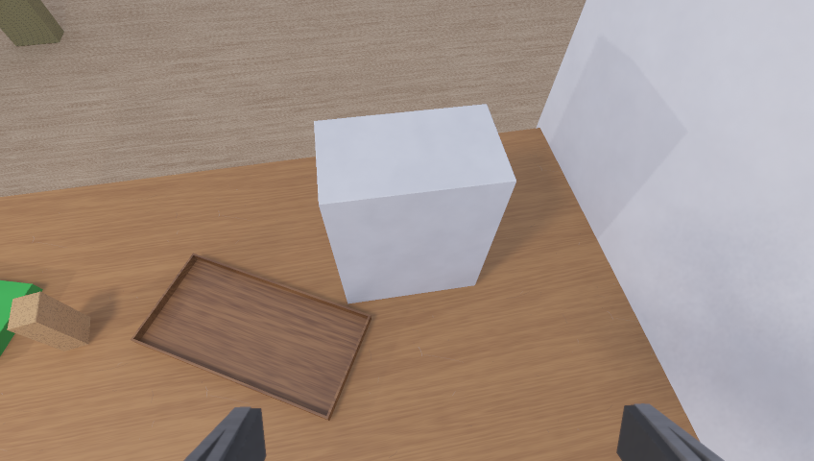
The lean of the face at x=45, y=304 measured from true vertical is 0°.
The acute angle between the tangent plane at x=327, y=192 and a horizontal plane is 0°.
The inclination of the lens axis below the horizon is 58°.
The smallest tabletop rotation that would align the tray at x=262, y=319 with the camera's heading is 72°.
